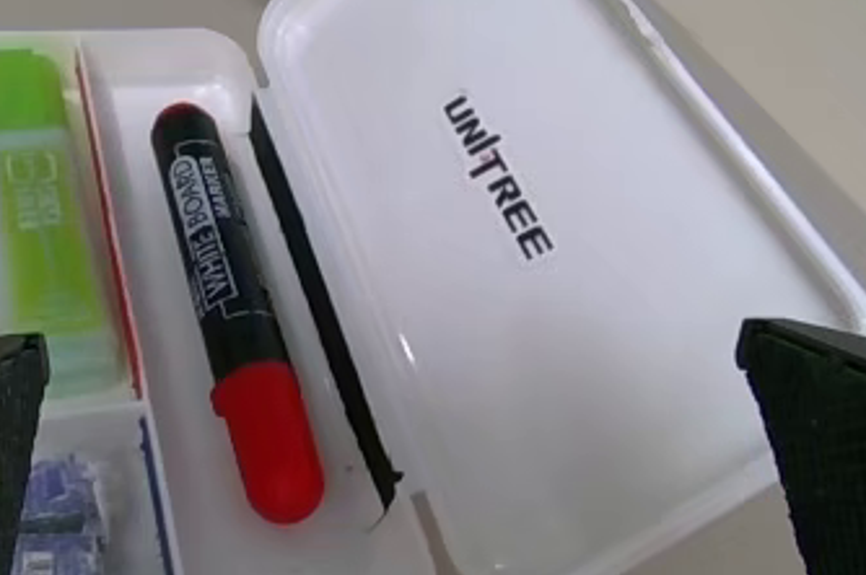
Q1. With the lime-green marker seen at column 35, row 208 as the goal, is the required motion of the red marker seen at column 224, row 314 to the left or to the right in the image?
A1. left

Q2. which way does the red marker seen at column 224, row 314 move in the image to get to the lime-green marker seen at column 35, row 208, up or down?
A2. up

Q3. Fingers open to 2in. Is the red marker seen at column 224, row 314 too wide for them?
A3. no

